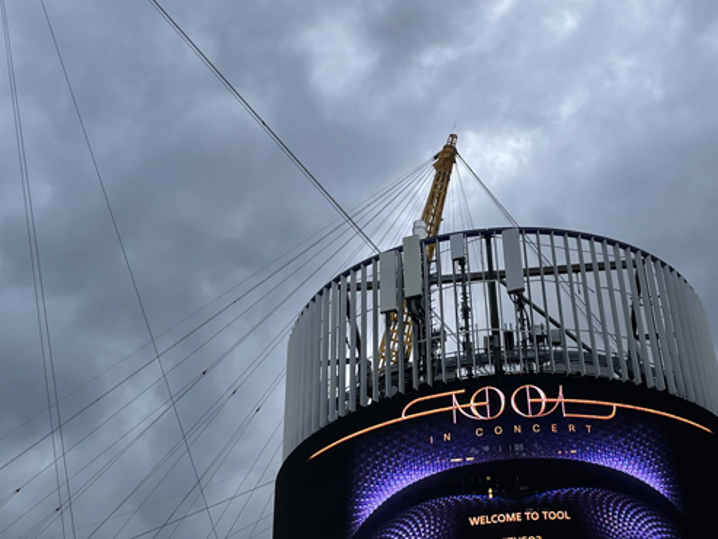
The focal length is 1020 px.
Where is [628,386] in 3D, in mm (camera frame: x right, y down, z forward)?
(7590, 3342, 28228)

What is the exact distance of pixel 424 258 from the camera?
31213 millimetres

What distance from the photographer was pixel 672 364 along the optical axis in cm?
2974

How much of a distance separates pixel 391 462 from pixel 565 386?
5194 millimetres

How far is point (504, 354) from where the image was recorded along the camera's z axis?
2898cm

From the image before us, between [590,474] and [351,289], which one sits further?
[351,289]

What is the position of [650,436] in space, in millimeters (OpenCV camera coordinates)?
(7987, 4613, 27457)

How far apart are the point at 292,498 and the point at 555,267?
34.2ft

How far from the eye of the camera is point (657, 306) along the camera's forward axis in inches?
1211

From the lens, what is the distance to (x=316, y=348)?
3246 centimetres

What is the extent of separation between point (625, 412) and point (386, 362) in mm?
7011

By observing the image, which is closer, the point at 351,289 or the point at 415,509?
the point at 415,509

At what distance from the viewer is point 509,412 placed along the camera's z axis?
27435 millimetres

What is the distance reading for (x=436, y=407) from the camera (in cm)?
2804

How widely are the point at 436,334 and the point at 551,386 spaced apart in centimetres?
383

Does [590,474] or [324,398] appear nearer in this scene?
[590,474]

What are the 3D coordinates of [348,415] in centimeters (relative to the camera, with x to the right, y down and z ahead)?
(-25, 420, 2952)

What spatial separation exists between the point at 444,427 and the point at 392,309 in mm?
4298

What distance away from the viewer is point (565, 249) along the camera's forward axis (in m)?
31.4

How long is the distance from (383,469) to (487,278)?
21.6 ft

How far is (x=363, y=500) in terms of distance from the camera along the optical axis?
27.9 metres
